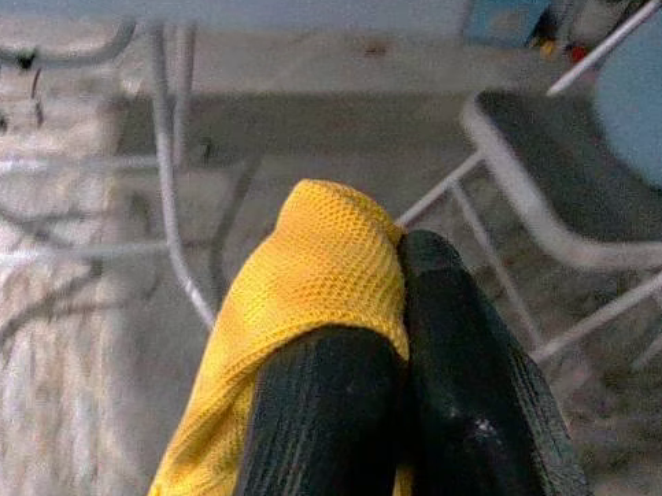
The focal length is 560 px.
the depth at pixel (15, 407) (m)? about 0.82 m
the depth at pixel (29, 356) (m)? about 0.87 m
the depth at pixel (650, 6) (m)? about 0.86 m
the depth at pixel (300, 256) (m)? about 0.08 m
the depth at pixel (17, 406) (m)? about 0.82 m
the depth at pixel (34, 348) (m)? about 0.88 m
